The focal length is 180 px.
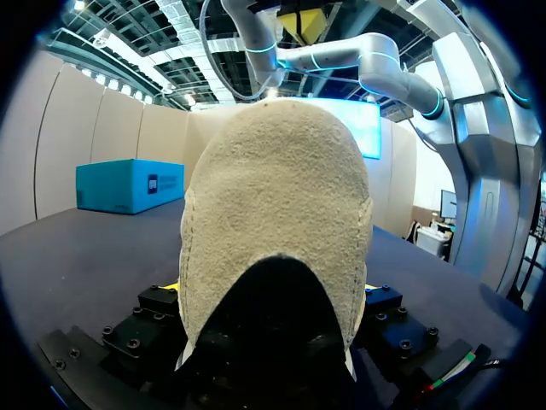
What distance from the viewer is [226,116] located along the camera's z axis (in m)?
2.317

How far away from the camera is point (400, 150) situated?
2109 mm

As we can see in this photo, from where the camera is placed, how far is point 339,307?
0.203 feet

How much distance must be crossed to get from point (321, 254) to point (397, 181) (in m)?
2.843

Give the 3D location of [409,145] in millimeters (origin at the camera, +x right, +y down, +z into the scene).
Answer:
(2236, -1026, 2148)

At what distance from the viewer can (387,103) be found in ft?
9.787

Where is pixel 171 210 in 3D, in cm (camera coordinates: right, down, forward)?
(-28.1, 0.4, 45.1)

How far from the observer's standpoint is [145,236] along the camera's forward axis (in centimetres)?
24.8

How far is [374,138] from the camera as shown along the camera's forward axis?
1.613m

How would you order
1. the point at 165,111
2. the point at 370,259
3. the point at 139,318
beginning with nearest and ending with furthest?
the point at 139,318, the point at 370,259, the point at 165,111

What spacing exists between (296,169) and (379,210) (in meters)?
2.602

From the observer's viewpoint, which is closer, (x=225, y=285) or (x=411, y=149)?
(x=225, y=285)

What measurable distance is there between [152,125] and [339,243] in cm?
276.8

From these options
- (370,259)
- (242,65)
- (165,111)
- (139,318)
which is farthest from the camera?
(242,65)

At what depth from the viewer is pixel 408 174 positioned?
2.231m

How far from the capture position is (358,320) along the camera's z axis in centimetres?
6.5

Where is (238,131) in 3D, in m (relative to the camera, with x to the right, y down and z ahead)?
(-0.015, -0.035, 0.075)

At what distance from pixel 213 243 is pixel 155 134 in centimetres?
272.3

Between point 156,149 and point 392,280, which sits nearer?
point 392,280

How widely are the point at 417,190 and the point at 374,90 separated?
2.961m

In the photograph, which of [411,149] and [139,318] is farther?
[411,149]

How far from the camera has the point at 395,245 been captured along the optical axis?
28.9 centimetres

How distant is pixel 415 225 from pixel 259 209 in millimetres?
3080
